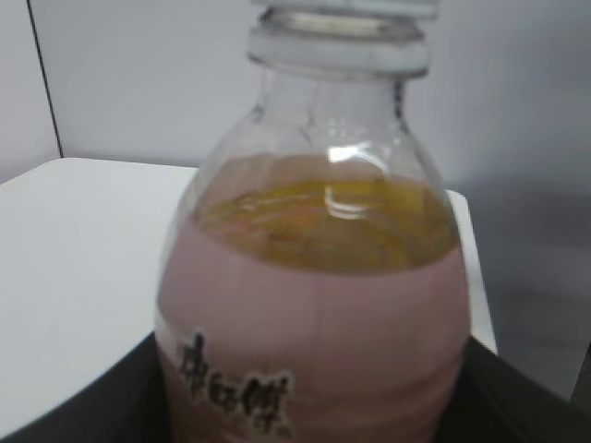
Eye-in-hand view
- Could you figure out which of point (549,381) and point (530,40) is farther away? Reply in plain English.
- When point (549,381) and point (530,40) are compared by camera distance, the farther is point (549,381).
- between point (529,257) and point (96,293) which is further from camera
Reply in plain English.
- Between point (96,293) and point (529,257), the one that lies farther from the camera is point (529,257).
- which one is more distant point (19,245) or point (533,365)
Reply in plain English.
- Given point (19,245) and point (533,365), the farther one from the lens is point (533,365).
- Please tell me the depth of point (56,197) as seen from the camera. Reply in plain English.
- Point (56,197) is at a depth of 57.2 centimetres.
